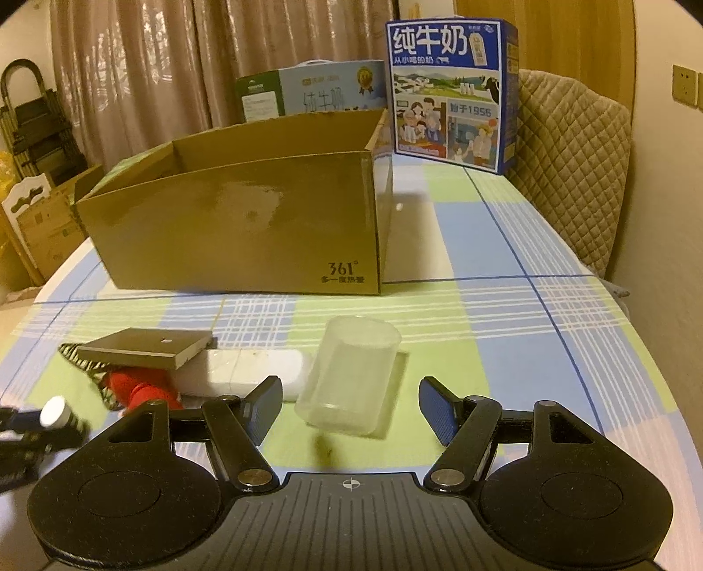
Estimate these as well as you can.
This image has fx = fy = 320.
* **the surface at 569,236 camera range:** 648 mm
* **the surface at 504,200 to the surface at 542,243 depth separation:** 90 mm
* **camera proximity the surface at 339,334 vs the surface at 123,287:** the surface at 339,334
* **distance from camera to the surface at 374,310:** 276 mm
* **the surface at 91,223 distance from viewpoint:** 278 mm
